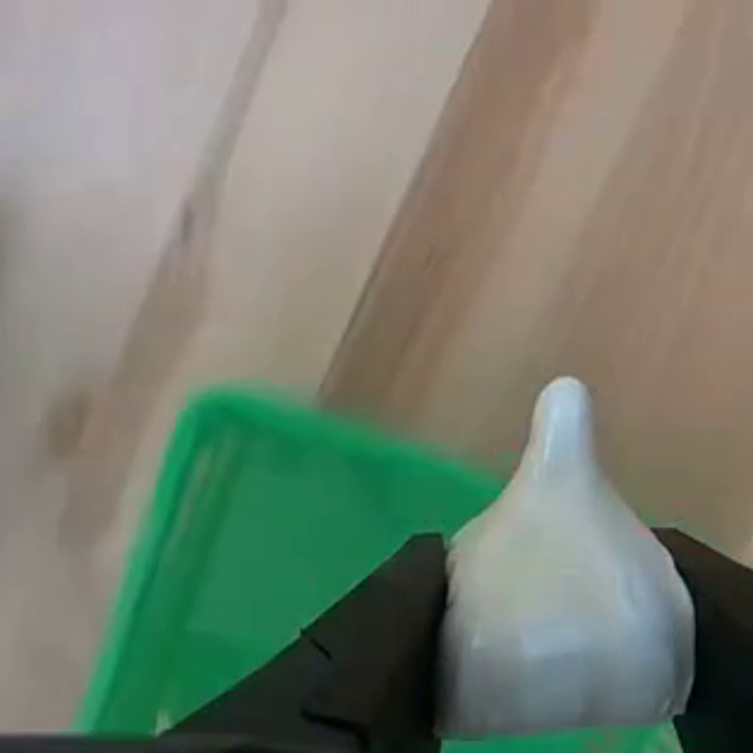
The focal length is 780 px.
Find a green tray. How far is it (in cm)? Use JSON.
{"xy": [296, 492], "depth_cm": 20.5}
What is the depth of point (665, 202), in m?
0.210
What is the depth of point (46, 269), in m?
0.179
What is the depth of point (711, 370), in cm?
22.6
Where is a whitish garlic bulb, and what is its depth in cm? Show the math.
Pixel: (567, 624)
Edges: (565, 377), (565, 727)
Apparent span = 727 − 377 = 350 px
Physical span ≈ 3.9 cm
Depth = focal length × physical span ÷ apparent span = 780 × 3.9 ÷ 350 = 8.7 cm
